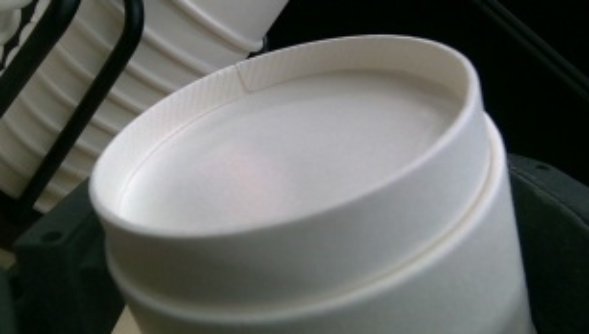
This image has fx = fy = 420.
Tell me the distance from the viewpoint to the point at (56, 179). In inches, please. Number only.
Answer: 7
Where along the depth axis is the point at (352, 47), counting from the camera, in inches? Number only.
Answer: 4
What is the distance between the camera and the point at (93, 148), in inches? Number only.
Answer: 7
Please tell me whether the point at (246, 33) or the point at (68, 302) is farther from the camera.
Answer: point at (246, 33)
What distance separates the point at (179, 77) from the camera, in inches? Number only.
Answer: 6
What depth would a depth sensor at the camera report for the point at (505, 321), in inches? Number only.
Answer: 3
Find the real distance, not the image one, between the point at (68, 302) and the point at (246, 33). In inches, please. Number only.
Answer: 5
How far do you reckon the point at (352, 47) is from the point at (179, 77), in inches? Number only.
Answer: 3
